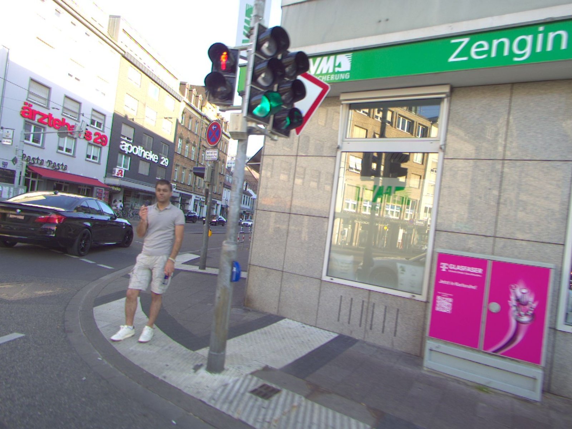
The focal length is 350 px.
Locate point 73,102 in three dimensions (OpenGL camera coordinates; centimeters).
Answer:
(-1850, 942, -3255)

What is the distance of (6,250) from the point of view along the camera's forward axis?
8.69 meters

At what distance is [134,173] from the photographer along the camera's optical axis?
41759mm

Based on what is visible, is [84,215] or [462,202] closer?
[462,202]

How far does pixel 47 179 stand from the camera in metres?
28.3

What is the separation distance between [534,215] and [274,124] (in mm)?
2984

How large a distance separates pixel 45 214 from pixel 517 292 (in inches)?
344

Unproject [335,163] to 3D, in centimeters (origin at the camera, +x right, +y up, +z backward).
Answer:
(72, 71, -508)

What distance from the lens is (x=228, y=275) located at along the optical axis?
29.2 feet

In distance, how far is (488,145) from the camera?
403cm

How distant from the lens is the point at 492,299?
358 centimetres

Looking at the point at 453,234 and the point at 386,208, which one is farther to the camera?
the point at 386,208

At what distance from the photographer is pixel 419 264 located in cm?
436

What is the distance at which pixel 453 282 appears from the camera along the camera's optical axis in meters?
3.78

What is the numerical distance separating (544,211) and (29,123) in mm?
33807

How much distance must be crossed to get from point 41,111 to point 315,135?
3165 centimetres

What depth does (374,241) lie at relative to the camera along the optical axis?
4692 millimetres

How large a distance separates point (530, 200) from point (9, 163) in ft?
108

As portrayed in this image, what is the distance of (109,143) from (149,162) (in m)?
7.35

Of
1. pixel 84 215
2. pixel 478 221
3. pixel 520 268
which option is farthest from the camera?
pixel 84 215

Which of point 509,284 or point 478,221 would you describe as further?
point 478,221

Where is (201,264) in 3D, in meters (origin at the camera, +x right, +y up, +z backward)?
(-2.48, -1.41, -10.58)

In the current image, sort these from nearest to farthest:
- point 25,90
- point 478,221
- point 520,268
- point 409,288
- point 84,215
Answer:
point 520,268, point 478,221, point 409,288, point 84,215, point 25,90
